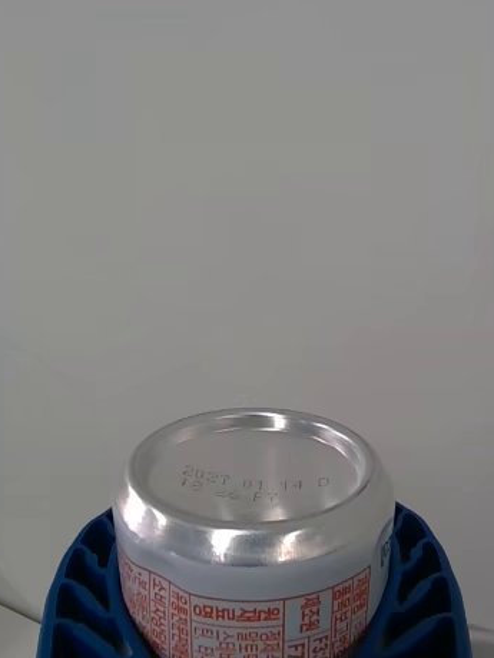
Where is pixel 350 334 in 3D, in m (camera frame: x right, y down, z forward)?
(0.047, 0.002, 0.258)

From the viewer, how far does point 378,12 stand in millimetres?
194

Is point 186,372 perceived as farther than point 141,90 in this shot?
Yes

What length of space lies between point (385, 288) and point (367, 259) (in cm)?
1.5

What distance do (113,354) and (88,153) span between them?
0.121m

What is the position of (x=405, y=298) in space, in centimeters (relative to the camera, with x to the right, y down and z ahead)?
(6.7, -1.3, 23.6)

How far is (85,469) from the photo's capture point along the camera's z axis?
43.0 cm

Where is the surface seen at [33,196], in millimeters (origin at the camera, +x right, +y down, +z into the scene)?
(-120, -74, 315)

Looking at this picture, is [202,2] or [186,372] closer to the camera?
[202,2]

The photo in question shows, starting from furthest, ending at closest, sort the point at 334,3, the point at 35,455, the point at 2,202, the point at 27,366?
the point at 35,455, the point at 27,366, the point at 2,202, the point at 334,3

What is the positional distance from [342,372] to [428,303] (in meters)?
0.057

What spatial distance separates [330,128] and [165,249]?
0.107m

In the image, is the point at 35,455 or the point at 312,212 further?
the point at 35,455

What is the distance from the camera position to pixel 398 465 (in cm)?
28.2

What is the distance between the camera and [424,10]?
18.7 cm

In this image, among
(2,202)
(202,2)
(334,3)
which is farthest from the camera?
(2,202)

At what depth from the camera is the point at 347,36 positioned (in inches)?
8.00

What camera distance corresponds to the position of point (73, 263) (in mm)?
325

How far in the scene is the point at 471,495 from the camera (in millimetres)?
268

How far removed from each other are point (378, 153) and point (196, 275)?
4.37 inches

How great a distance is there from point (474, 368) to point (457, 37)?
0.126 metres

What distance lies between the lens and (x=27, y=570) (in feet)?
1.949

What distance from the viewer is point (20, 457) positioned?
1.536 feet
